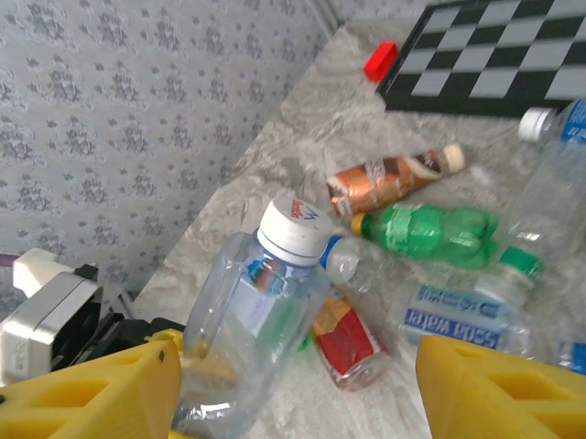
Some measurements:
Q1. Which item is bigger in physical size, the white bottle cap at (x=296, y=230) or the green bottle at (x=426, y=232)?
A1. The green bottle

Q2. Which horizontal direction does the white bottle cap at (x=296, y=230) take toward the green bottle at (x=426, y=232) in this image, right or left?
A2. Right

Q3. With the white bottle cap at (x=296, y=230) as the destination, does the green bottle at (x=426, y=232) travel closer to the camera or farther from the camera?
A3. Closer

